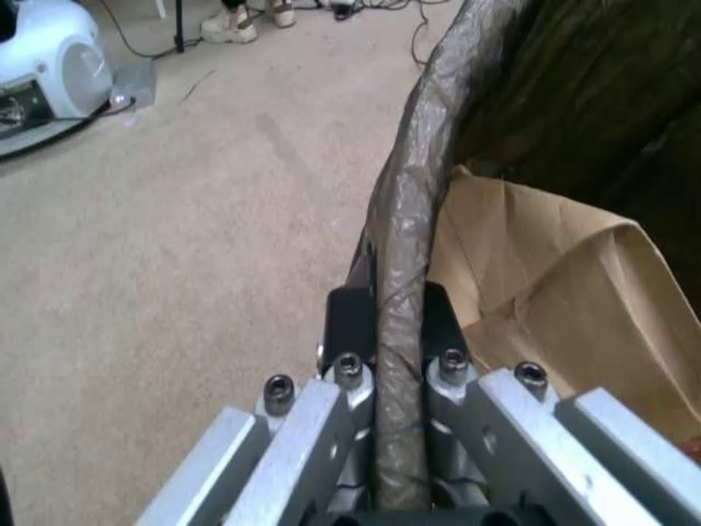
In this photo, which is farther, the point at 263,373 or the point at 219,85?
the point at 219,85

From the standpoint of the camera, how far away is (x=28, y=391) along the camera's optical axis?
63.5cm

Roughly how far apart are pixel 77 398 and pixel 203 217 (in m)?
0.392

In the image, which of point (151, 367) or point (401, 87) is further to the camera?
point (401, 87)

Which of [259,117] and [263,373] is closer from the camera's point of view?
[263,373]

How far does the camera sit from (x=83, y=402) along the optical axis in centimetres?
61.7

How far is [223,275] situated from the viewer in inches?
30.29

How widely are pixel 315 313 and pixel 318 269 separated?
90 millimetres

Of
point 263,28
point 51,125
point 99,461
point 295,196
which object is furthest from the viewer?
point 263,28

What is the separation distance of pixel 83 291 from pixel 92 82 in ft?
2.298

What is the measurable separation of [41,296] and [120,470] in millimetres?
423

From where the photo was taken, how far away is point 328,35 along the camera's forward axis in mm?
1531

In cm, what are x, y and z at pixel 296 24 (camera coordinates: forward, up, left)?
(162.5, 81.5, 23.7)

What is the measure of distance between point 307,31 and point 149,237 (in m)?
1.055

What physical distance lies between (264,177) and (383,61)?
64.7 centimetres

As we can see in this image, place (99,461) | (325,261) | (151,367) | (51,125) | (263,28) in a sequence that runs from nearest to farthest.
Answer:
(99,461), (151,367), (325,261), (51,125), (263,28)

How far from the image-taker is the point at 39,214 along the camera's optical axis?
3.063ft

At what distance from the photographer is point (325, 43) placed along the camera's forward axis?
58.26 inches

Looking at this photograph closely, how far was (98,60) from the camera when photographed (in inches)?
47.11

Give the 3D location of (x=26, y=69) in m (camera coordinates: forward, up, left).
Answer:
(1.030, 0.421, 0.934)

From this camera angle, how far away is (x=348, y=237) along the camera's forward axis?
2.651ft

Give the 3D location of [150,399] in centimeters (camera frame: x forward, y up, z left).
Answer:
(61.2, -17.8, 34.2)

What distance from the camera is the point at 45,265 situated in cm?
82.2
